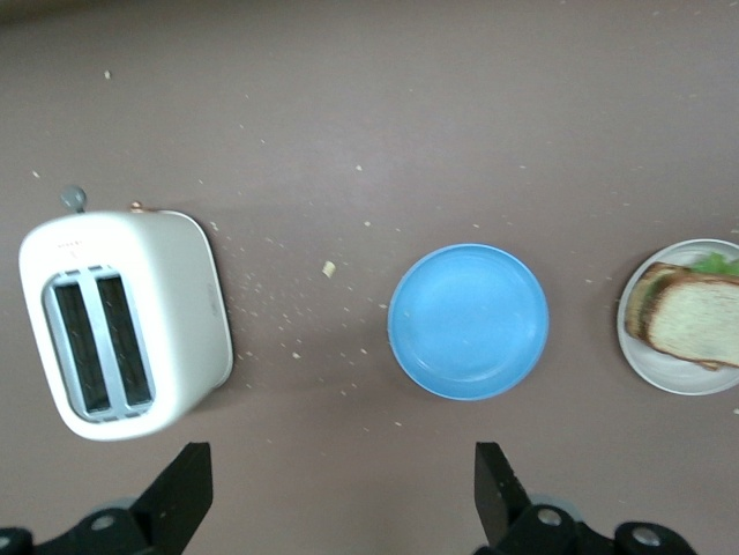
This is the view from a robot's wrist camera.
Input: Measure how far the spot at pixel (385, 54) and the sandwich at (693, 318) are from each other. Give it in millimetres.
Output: 490 mm
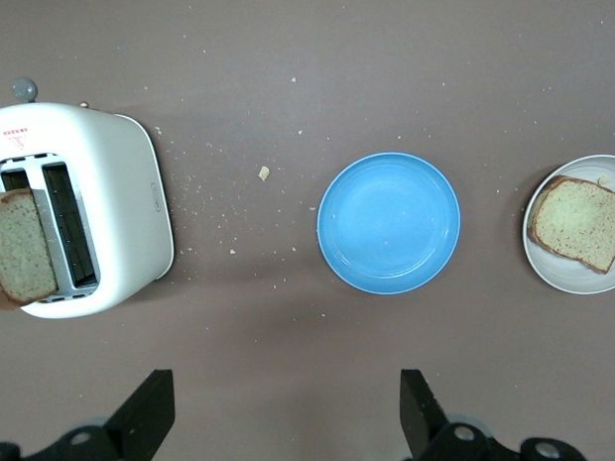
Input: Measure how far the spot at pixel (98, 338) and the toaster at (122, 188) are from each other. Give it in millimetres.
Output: 288 mm
